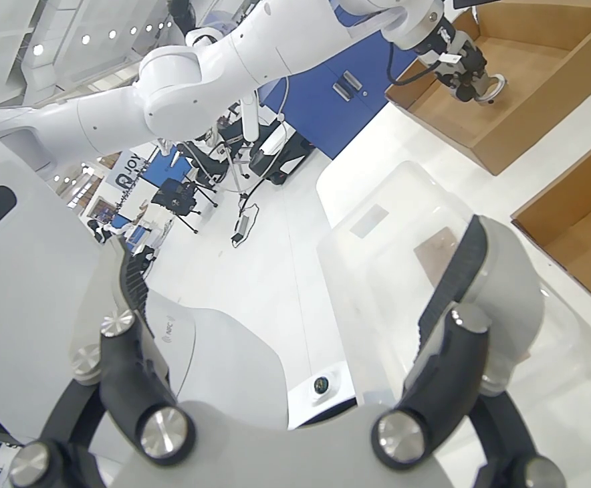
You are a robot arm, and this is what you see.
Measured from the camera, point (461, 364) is 7.3 cm away.
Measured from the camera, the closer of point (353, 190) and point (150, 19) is point (353, 190).
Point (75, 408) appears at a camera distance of 7.4 cm.
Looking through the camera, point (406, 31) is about 39.3 cm away.
